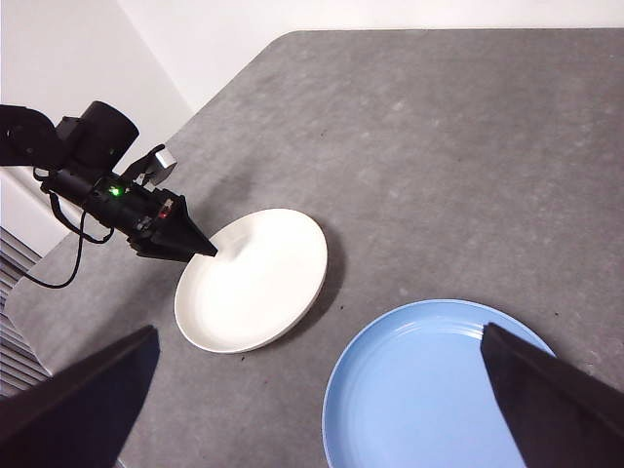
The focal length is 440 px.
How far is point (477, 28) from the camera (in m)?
0.714
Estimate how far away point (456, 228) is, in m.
0.484
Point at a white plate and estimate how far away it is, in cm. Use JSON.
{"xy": [241, 296], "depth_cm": 53.2}
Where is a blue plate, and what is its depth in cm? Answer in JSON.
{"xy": [410, 402], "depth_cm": 38.2}
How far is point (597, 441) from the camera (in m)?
0.078
